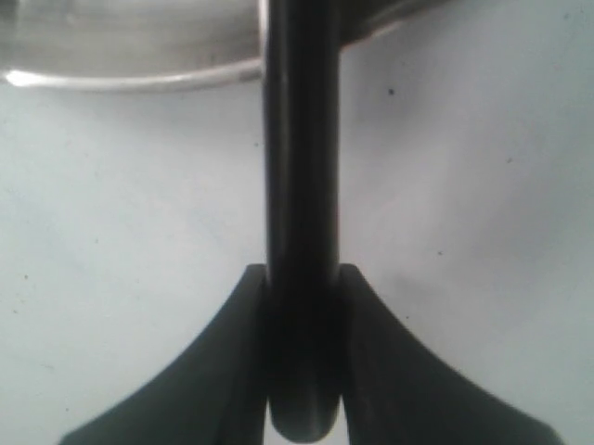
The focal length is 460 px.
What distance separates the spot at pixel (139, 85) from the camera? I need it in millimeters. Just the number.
113
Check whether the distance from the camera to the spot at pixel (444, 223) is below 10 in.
yep
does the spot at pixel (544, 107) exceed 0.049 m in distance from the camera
yep
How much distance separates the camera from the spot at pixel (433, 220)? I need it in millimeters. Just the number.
118
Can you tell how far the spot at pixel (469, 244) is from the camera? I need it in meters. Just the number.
0.120
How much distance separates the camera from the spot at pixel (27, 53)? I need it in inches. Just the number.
4.5
